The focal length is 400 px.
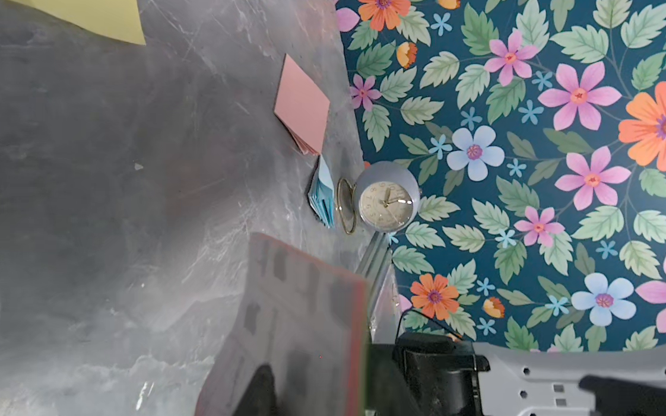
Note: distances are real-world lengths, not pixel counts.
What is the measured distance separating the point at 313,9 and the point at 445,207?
1.287ft

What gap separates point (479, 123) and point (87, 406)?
0.610m

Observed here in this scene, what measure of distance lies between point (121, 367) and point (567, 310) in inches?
28.00

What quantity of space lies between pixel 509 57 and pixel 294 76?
1.220ft

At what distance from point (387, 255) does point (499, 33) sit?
39.0 centimetres

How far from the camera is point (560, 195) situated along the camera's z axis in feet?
2.106

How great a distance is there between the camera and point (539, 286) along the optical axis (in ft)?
2.310

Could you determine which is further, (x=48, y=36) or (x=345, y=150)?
(x=345, y=150)

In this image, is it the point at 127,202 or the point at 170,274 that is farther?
the point at 170,274

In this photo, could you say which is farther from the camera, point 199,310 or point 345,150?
point 345,150

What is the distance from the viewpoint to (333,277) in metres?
0.087

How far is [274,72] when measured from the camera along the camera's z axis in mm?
383

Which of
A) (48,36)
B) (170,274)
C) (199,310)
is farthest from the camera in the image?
(199,310)

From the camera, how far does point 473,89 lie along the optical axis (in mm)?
625

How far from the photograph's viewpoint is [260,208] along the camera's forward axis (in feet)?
1.123

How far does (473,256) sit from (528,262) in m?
0.089

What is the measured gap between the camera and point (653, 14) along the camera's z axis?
51.9cm

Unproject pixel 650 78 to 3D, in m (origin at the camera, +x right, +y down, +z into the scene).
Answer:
(0.452, -0.174, 0.547)

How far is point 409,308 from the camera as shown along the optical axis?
0.805 metres

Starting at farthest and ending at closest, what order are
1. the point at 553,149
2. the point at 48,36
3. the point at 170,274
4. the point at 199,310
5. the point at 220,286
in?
the point at 553,149 → the point at 220,286 → the point at 199,310 → the point at 170,274 → the point at 48,36

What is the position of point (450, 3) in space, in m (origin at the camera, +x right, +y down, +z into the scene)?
(0.184, -0.301, 0.592)

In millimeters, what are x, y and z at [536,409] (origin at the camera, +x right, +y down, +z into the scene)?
(177, 161, 368)

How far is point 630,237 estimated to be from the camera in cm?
63.0
